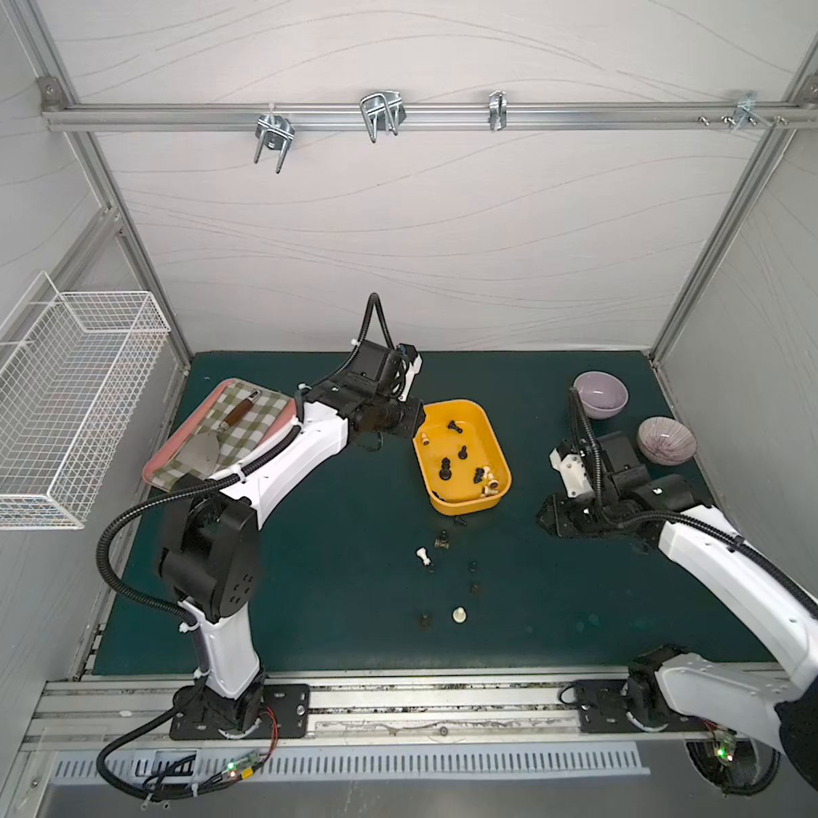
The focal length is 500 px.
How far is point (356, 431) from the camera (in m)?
0.649
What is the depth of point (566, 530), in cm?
72.5
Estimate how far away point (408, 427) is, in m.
0.797
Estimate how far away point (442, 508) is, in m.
0.930
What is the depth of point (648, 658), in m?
0.678
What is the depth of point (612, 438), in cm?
65.4
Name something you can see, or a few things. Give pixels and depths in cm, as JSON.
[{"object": "purple bowl upright", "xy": [601, 396], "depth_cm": 112.0}, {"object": "purple ribbed bowl", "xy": [664, 441], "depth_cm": 105.5}]
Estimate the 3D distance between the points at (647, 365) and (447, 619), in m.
0.804
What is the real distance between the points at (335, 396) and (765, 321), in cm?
81.2
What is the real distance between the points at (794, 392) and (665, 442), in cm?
25.6
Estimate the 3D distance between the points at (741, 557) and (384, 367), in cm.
46.7
